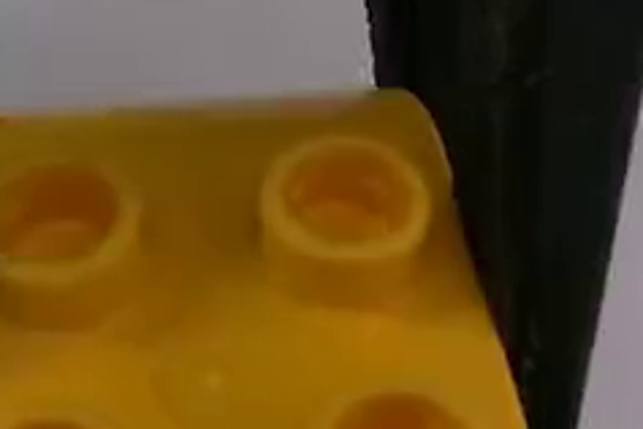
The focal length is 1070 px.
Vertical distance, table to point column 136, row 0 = 0.0 centimeters
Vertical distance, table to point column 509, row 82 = 7.1 centimeters
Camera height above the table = 11.1 centimeters
